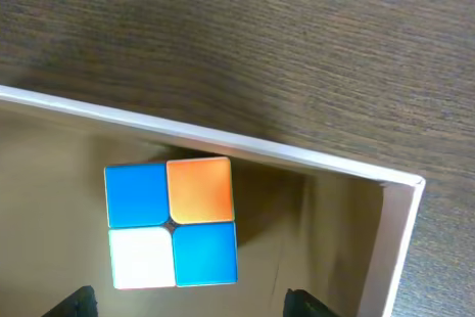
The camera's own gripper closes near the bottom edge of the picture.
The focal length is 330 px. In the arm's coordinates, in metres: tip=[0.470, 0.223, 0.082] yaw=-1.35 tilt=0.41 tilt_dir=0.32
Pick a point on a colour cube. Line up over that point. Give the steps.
Colour cube: at (169, 197)
Going straight down, the gripper lands at: (197, 271)
Gap right in the picture: about -0.011 m
Gap up in the picture: about 0.028 m
Picture right, in the arm's axes = (cos(yaw), sin(yaw)) = (cos(-1.35), sin(-1.35)) = (0.219, -0.976)
Picture up, in the arm's axes = (-sin(yaw), cos(yaw)) = (0.976, 0.219)
Move = gap right * picture right + gap up * picture up = -0.011 * (0.219, -0.976) + 0.028 * (0.976, 0.219) = (0.025, 0.017) m
Goal = tip + move = (0.470, 0.223) + (0.025, 0.017) = (0.495, 0.240) m
Length of the move = sqrt(0.025^2 + 0.017^2) = 0.030 m
Lined up already (within 0.02 m)? 0.030 >= 0.02, so no
